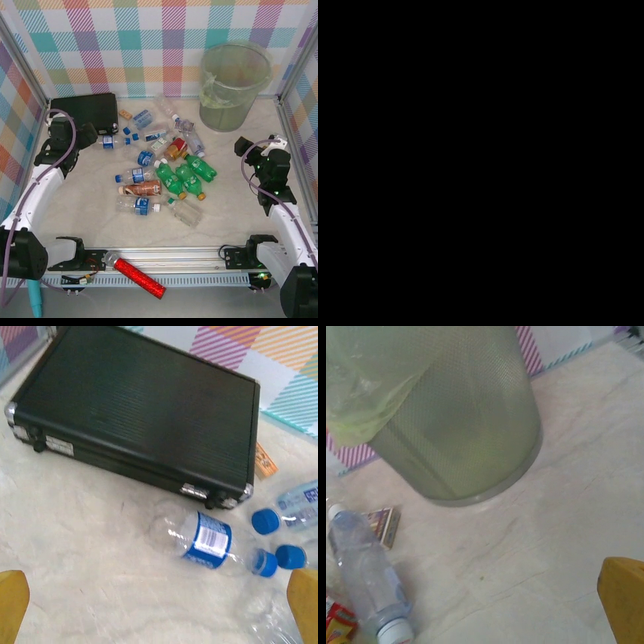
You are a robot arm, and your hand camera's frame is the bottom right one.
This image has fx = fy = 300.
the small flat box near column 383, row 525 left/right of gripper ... Left.
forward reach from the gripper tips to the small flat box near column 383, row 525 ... 265 millimeters.
